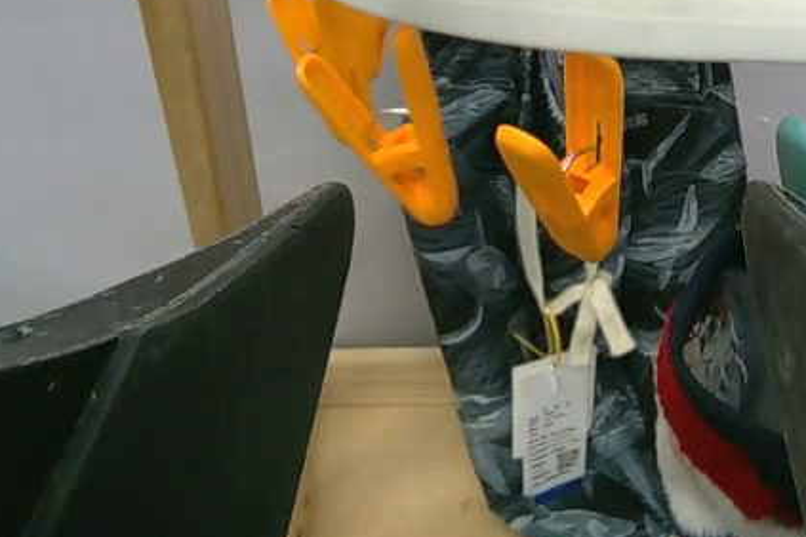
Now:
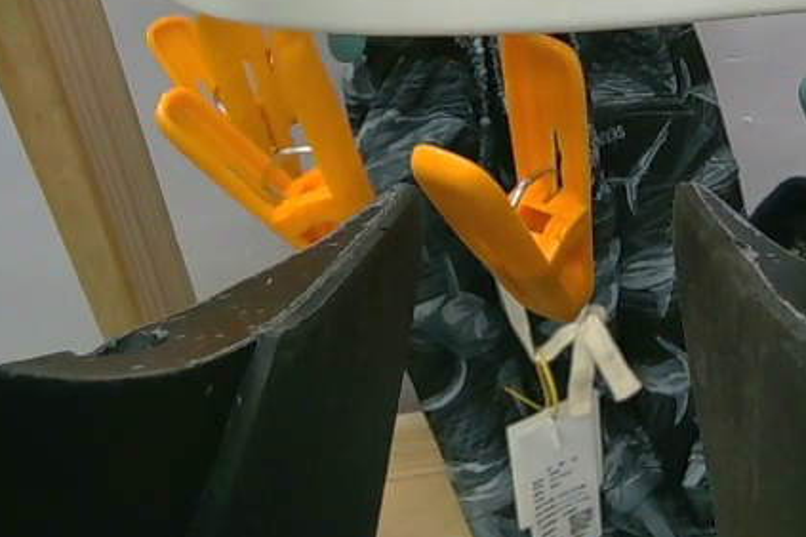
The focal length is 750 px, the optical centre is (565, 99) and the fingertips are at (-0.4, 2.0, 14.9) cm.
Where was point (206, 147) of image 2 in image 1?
[330, 103]
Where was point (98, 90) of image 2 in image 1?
[214, 38]
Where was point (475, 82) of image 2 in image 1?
[520, 61]
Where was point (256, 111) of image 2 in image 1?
[348, 71]
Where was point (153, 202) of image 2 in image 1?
[242, 134]
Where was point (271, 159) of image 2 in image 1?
[371, 115]
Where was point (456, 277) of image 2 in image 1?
[483, 230]
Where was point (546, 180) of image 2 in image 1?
[588, 155]
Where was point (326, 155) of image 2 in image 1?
[418, 117]
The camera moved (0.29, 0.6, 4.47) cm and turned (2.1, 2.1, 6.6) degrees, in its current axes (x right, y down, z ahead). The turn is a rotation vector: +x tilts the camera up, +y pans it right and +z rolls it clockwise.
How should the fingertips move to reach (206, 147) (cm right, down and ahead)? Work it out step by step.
In image 1: (330, 103)
Lens distortion: small
Without the rotation = (330, 103) rotated by (-2.1, -2.1, -6.6) degrees = (303, 160)
Parallax in x = 303 - 206 = 97 px
Pixels from centre = 303 - 565 = -262 px
Depth = (focal length * move right - pixels from centre * move ahead) / parallax = (750 * 0.29 - (-262) * 4.47) / 97 = (217.5 - (-1171.14)) / 97 = 1388.64 / 97 = 14.3 cm
Right of the camera = (x - centre x) * depth / focal length = (206 - 565) * 14.3 / 750 = -6.8 cm
Down from the camera = (y - centre y) * depth / focal length = (147 - 99) * 14.3 / 750 = 0.9 cm
Offset = (right, down, depth) - fingertips = (-6.8, 0.9, 14.3) - (-0.4, 2.0, 14.9) = (-6.4, -1.1, -0.6) cm
If I closed now, would that point be between the fingertips? no
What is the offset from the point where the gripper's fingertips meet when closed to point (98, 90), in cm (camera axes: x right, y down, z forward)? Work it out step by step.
In image 1: (214, 38)
Lens distortion: small
Without the rotation = (214, 38) rotated by (-2.1, -2.1, -6.6) degrees = (177, 108)
Parallax in x = 177 - 98 = 79 px
Pixels from centre = 177 - 565 = -388 px
Depth = (focal length * move right - pixels from centre * move ahead) / parallax = (750 * 0.29 - (-388) * 4.47) / 79 = (217.5 - (-1734.36)) / 79 = 1951.86 / 79 = 24.7 cm
Right of the camera: about -15.6 cm
Down from the camera: about -0.3 cm
Offset = (right, down, depth) - fingertips = (-15.6, -0.3, 24.7) - (-0.4, 2.0, 14.9) = (-15.2, -2.3, 9.8) cm
If I closed now, would that point be between the fingertips? no
